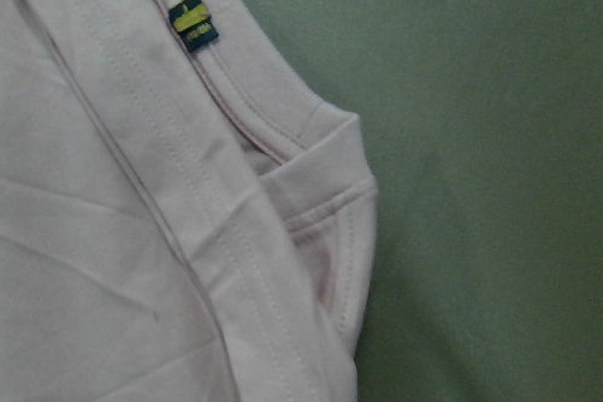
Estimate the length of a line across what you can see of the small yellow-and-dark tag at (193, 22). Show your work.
True size ~ 1.3 cm
Edges: (177, 33), (210, 13)
Size in the image = sqrt((210 - 177)**2 + (33 - 13)**2) = 39 px
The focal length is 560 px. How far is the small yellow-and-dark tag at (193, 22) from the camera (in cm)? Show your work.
Distance = focal length * true size / size in the image = 560 * 1.3 / 39 = 18.7 cm
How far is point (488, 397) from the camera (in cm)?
17.9
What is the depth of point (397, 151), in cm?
18.2
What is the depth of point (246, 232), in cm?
17.0
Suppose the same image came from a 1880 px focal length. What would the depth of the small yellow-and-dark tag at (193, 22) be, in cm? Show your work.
Distance = focal length * true size / size in the image = 1880 * 1.3 / 39 = 62.7 cm
